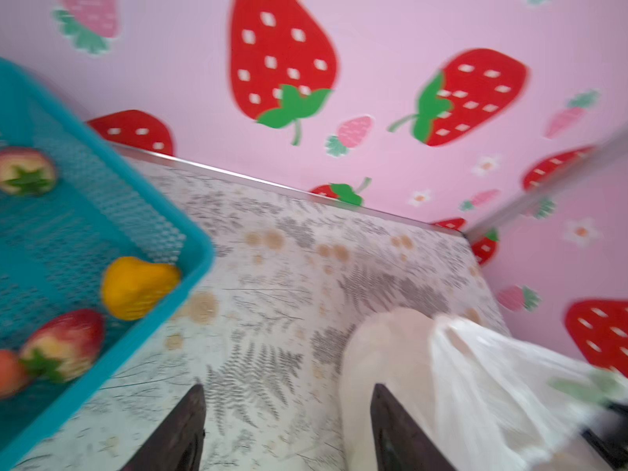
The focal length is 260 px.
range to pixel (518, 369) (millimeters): 255
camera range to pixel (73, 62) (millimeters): 341
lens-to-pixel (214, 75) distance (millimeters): 393
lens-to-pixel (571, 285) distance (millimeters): 661
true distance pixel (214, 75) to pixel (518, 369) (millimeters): 498
